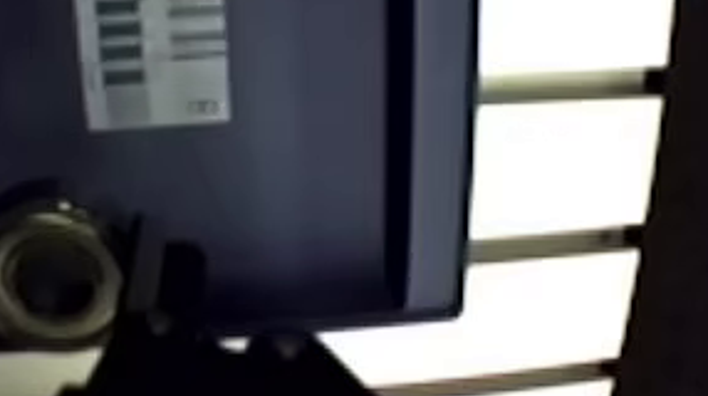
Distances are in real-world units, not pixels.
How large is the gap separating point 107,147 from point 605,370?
0.594 feet

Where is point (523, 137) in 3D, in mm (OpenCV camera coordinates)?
(47, -16, 260)

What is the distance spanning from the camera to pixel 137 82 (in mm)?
228

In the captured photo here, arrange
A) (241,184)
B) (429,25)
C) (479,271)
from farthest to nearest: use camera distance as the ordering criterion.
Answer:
(479,271) > (241,184) > (429,25)

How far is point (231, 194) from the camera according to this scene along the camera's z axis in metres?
0.246

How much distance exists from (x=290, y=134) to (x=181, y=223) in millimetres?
38

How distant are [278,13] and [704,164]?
130.8 cm

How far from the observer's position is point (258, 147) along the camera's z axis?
0.241 m

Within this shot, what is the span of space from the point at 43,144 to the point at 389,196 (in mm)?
91

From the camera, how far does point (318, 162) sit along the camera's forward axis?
0.807 ft

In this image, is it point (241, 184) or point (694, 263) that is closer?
point (241, 184)

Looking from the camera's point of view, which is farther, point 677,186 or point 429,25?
point 677,186

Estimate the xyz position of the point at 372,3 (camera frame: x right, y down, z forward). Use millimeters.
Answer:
(5, -47, 230)

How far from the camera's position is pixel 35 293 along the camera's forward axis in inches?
6.83

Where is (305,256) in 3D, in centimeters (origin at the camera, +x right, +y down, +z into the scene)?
(-1.3, 1.6, 25.7)

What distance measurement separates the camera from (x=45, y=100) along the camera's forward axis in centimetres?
22.6

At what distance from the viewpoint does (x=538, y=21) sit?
0.246 meters

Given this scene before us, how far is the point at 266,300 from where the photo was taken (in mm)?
261

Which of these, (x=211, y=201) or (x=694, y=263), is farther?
(x=694, y=263)

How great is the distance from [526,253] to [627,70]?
62 mm

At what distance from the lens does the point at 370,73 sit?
0.238 meters

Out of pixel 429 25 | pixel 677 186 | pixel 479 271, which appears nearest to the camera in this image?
pixel 429 25

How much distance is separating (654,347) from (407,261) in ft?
4.654
